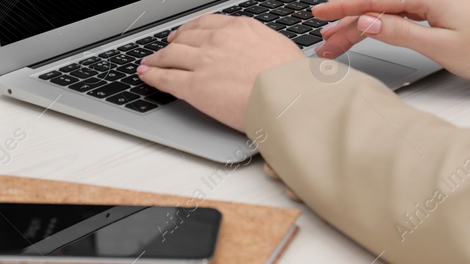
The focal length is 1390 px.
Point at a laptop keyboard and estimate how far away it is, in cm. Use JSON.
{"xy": [128, 55], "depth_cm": 98.7}
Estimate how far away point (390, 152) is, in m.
0.806
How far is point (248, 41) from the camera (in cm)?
91.7
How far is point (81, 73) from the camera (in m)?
0.964
